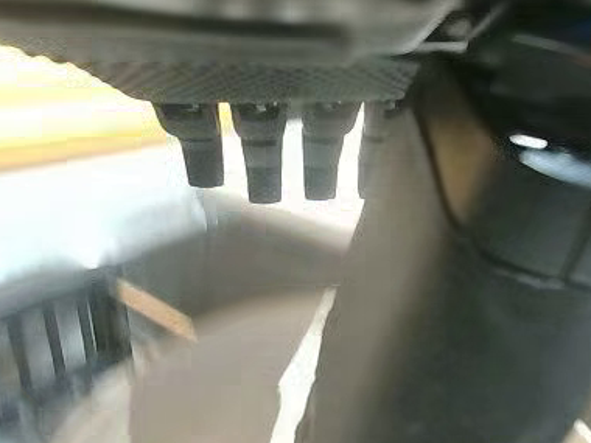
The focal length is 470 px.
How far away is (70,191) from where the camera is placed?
33.0cm

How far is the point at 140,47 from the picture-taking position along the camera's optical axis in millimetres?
64

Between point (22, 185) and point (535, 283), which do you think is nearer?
point (535, 283)

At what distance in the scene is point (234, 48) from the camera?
62 millimetres

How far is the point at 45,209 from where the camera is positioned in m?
0.318

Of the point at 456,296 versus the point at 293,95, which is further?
the point at 293,95

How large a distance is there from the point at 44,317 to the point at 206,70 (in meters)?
0.293

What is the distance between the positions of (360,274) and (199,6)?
0.039 metres

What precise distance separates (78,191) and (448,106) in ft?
1.077

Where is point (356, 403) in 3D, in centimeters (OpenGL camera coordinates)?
(0.8, -2.4, -6.2)

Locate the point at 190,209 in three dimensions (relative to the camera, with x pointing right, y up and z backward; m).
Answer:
(-0.087, 0.009, -0.388)

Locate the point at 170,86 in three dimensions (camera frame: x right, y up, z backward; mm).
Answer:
(-20, 22, -78)

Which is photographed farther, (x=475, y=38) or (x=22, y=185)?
(x=22, y=185)

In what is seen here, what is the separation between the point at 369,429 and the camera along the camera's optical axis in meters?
0.060

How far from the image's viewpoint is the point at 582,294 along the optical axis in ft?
0.145

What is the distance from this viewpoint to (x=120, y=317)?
32.9cm

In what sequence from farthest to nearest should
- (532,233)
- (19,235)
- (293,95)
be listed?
1. (19,235)
2. (293,95)
3. (532,233)

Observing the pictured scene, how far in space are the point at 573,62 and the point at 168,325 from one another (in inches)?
11.65

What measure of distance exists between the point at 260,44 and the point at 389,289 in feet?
0.111

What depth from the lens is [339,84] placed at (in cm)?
7.6

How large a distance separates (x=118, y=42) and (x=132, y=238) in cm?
31.0

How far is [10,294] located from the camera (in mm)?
299

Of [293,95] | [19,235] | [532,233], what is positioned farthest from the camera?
[19,235]
